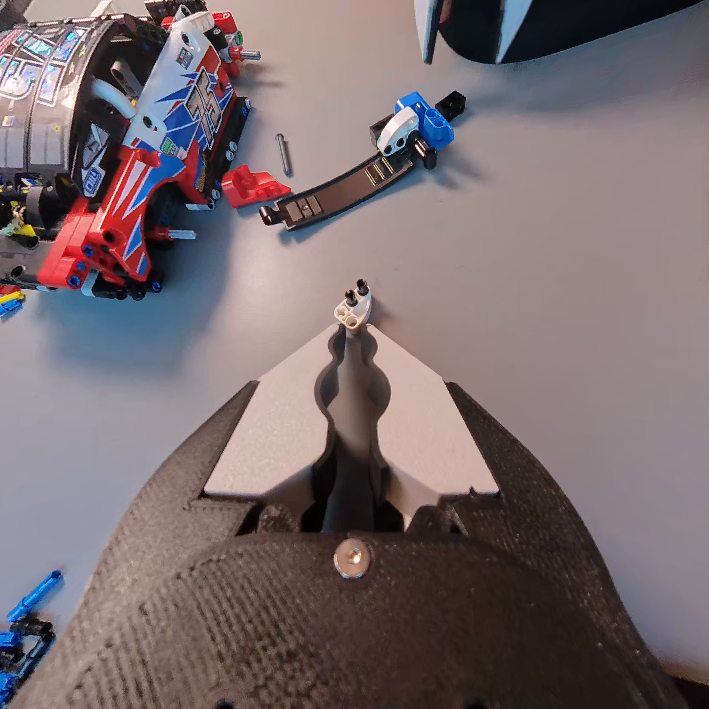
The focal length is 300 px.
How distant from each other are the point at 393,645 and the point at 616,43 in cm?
31.8

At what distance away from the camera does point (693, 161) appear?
15.7cm

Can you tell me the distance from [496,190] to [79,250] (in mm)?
215

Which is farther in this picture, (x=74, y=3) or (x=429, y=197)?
(x=74, y=3)

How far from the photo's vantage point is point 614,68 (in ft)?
0.594

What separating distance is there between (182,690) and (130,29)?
25.7 centimetres

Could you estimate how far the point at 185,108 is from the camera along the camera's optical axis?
0.174m

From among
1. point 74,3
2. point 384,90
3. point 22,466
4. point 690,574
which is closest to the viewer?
point 690,574

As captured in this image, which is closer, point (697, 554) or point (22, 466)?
point (697, 554)

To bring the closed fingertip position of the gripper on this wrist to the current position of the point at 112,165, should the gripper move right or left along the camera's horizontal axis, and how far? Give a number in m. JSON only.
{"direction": "left", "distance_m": 0.122}

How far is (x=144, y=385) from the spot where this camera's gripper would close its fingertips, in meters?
0.122

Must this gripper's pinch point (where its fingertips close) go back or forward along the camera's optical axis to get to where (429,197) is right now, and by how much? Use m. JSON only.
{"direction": "forward", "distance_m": 0.022}

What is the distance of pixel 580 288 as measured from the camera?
0.147m

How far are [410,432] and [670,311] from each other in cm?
15.1

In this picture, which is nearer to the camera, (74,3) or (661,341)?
(661,341)

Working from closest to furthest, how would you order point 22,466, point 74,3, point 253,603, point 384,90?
point 253,603 < point 22,466 < point 384,90 < point 74,3

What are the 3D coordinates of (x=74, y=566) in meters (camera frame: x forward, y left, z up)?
(0.143, 0.134, -0.102)

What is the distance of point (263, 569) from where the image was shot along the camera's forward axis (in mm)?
49

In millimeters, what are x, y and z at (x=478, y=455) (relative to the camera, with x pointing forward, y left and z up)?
(72, -30, -25)

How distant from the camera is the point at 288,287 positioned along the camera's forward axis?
6.74 inches

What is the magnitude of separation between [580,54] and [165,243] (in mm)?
287

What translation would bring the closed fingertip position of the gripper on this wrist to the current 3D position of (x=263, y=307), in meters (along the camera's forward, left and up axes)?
(0.017, 0.052, 0.012)

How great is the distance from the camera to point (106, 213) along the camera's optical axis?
0.141 m

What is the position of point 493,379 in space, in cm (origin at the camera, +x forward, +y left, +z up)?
(14.1, -6.6, -1.2)

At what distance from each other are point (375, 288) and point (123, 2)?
1.307 feet

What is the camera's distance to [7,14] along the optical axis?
0.269 metres

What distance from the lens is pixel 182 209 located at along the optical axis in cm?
19.9
